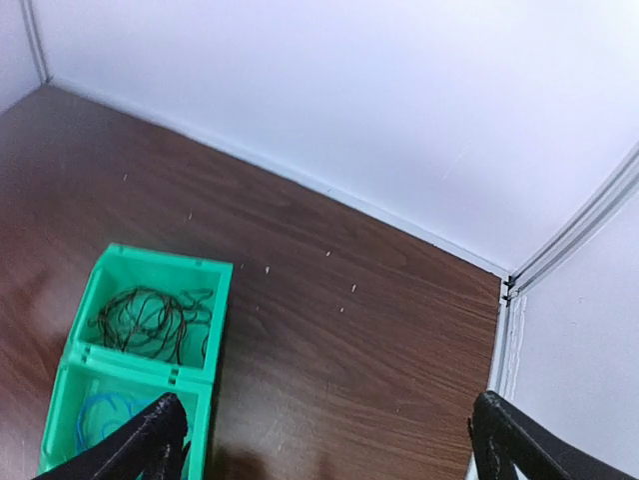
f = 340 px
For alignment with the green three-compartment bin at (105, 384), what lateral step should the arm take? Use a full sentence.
The lateral move that lines the hand up with the green three-compartment bin is 242 mm to the left.
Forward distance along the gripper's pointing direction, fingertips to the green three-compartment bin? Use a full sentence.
To be level with the green three-compartment bin, the gripper must still advance 141 mm.
